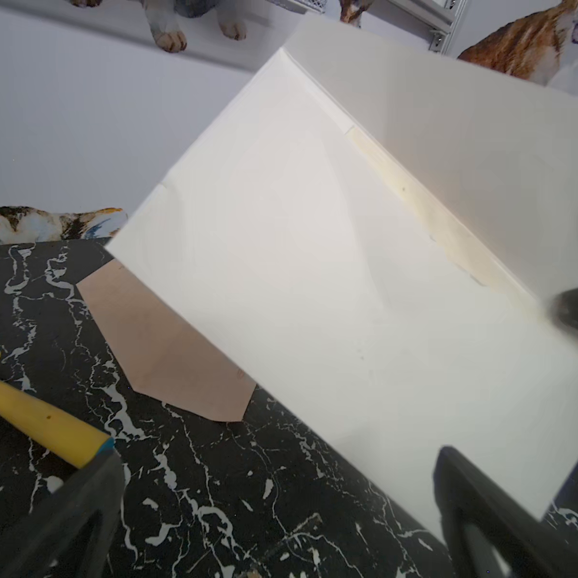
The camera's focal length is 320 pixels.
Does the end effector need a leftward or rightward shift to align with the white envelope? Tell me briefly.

Right, I think.

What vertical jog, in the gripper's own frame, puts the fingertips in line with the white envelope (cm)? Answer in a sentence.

Go 2.3 cm up.

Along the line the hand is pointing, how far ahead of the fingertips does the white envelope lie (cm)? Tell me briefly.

Close to 5.5 cm.

